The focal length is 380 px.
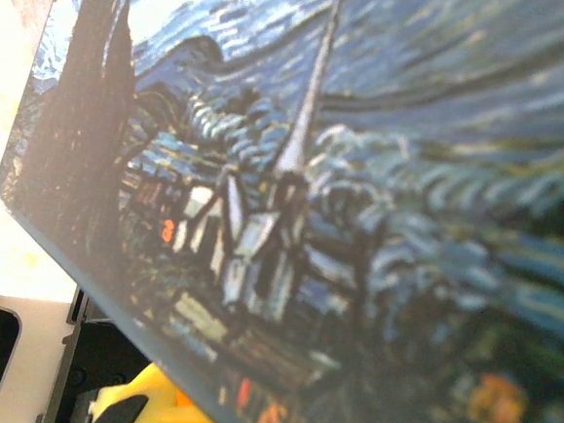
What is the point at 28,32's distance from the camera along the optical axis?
45.8 cm

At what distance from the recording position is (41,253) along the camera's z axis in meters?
0.60

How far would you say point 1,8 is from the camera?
0.53 meters

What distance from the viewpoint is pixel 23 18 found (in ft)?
1.48

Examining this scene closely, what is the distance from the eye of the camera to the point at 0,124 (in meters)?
0.54

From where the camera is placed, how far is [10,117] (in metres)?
0.55

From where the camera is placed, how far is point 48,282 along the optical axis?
0.62 m

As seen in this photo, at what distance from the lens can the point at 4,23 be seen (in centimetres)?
52.9
